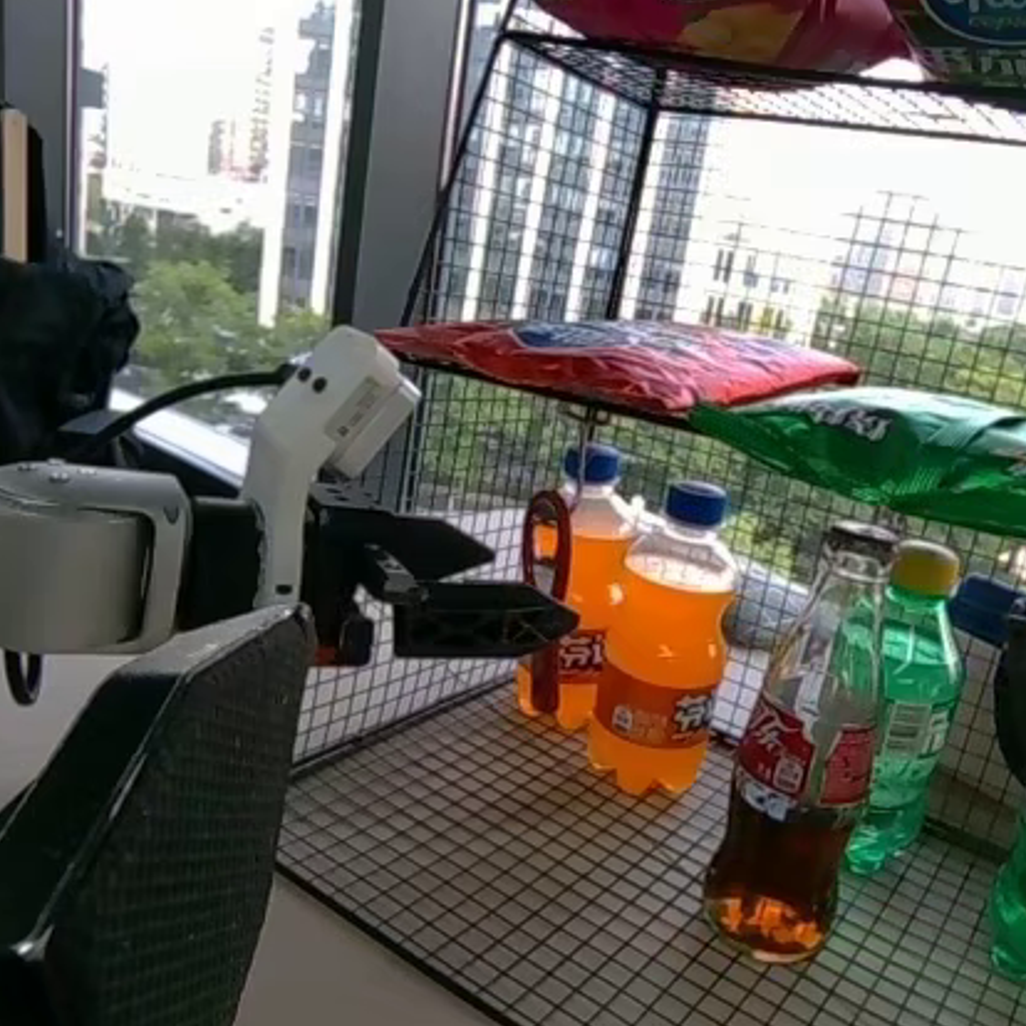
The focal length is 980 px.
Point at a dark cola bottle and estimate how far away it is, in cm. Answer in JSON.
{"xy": [806, 754], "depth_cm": 36.8}
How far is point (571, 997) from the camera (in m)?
0.35
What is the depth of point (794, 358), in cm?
48.0
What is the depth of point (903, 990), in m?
0.38
